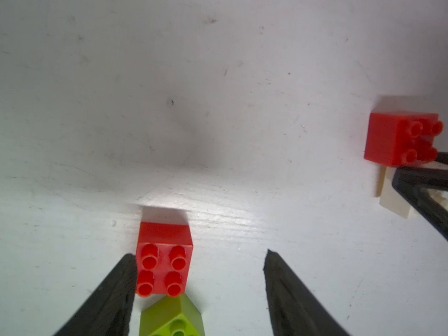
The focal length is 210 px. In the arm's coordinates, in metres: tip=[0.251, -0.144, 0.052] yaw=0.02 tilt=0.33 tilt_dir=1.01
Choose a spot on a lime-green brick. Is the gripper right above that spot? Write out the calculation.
Lime-green brick: at (173, 318)
Spot straight below the gripper: (190, 213)
Error right in the image ≈ -0.013 m
Error up in the image ≈ -0.057 m
Image right, in the arm's axes = (cos(yaw), sin(yaw)) = (cos(0.02), sin(0.02)) = (1.000, 0.020)
Image up, in the arm's axes = (-sin(yaw), cos(yaw)) = (-0.020, 1.000)
Move = error right × image right + error up × image up = -0.013 × (1.000, 0.020) + (-0.057) × (-0.020, 1.000) = (-0.012, -0.057) m
Goal = tip + move = (0.251, -0.144) + (-0.012, -0.057) = (0.239, -0.201) m
Length of the move = √((-0.012)² + (-0.057)²) = 0.058 m
Lined up (within 0.02 m)? 0.058 ≥ 0.02, so no
